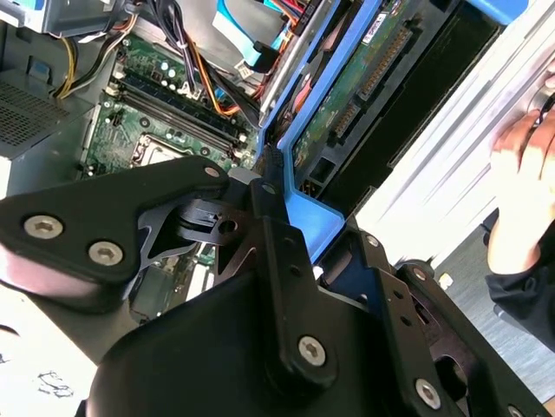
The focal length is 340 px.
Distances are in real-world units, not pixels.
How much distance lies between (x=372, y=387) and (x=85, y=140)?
0.438 meters

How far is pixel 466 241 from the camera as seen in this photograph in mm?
1555

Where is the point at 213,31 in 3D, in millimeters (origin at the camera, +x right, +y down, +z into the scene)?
(-66, -184, 360)

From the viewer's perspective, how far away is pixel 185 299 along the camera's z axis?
440mm

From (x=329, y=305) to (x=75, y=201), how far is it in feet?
0.204

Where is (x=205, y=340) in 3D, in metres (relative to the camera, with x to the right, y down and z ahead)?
(-0.013, 0.024, 0.062)

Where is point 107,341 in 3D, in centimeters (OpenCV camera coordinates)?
(-3.0, 2.4, 6.0)

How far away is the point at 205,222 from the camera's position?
0.106 m

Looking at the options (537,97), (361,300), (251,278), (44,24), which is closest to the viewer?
(251,278)

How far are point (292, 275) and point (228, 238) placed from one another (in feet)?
0.120

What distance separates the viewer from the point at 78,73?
36.7 centimetres

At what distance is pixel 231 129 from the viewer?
390 mm

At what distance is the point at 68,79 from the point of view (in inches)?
13.58

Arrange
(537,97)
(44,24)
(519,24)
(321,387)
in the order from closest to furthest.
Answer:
(321,387) → (44,24) → (519,24) → (537,97)

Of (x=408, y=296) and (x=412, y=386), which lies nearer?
(x=412, y=386)

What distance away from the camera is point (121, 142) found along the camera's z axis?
40.6cm

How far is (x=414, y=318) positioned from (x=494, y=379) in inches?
0.91

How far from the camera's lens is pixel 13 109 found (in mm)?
313

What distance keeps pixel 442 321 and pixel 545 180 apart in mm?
390

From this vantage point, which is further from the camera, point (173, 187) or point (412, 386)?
point (173, 187)

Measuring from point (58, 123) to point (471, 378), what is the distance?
38.0cm

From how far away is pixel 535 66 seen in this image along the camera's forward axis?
15.12 inches

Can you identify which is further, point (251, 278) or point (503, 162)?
point (503, 162)
